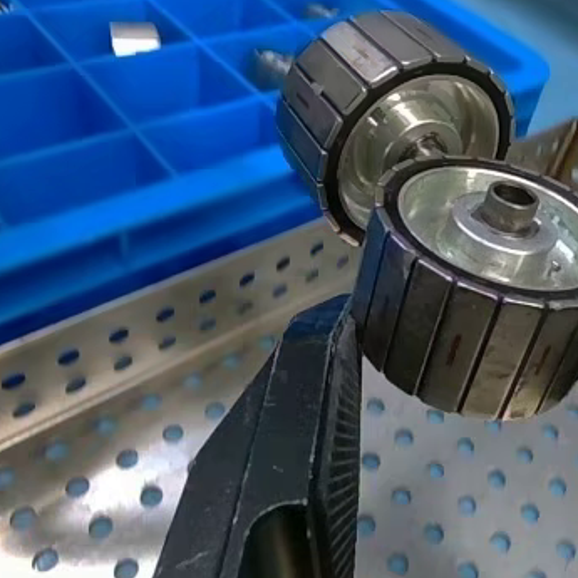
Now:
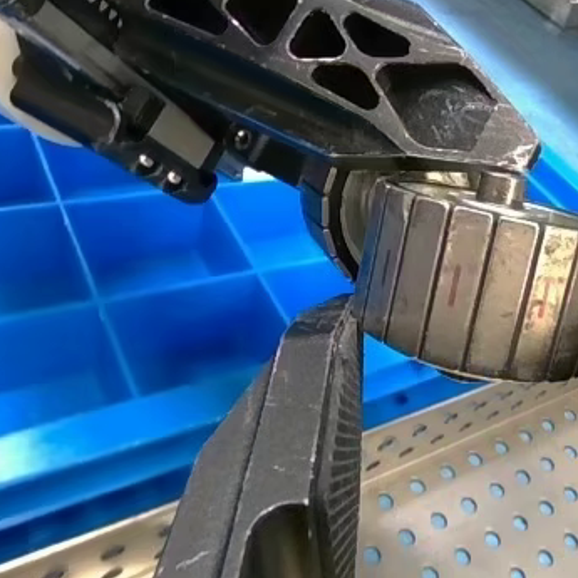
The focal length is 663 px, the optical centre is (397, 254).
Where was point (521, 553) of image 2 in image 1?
hidden
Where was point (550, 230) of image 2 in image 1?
moved
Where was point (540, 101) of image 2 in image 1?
out of view
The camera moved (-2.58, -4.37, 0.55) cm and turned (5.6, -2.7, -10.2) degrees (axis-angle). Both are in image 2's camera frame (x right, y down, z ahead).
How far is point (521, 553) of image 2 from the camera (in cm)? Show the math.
Match in image 1: hidden, so can't triangulate
Depth ≈ 23.5 cm
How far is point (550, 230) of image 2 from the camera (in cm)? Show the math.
Match in image 1: it moved, so can't triangulate
Depth ≈ 8.0 cm
